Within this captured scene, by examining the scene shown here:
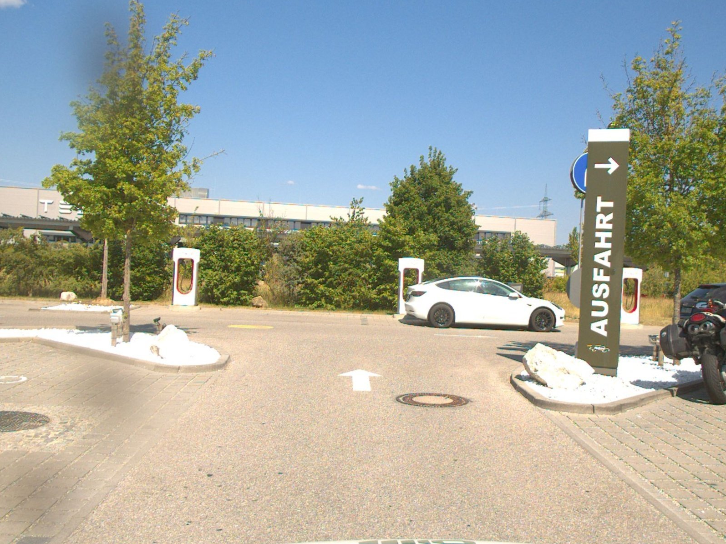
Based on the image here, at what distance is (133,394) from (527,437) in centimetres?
420

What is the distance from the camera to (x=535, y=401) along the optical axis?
307 inches

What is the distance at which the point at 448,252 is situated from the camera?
27817 mm

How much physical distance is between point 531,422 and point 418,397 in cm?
160

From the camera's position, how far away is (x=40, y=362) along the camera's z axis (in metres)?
9.91

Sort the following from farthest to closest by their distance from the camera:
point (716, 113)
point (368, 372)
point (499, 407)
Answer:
point (716, 113) > point (368, 372) > point (499, 407)

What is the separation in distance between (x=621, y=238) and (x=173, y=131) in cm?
726

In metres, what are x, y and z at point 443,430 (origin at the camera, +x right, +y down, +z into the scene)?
(0.71, 1.34, 6.51)

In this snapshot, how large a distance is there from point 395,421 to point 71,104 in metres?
7.41

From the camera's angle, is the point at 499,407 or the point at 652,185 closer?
the point at 499,407

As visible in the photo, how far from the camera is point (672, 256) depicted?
10.8 metres

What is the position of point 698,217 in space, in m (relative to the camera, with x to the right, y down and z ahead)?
(4.75, -0.74, 10.31)

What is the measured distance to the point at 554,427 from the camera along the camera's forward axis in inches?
265

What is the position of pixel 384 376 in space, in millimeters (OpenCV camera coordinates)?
(278, 1258, 9300)

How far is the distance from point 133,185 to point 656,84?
791cm

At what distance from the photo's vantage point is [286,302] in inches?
1033

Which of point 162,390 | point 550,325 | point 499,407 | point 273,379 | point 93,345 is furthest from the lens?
point 550,325

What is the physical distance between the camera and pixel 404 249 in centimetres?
2500

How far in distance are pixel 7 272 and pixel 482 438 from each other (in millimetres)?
22890

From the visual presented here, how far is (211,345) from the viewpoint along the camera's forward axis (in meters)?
11.3

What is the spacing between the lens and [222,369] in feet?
31.4

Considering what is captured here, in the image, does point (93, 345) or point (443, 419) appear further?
point (93, 345)
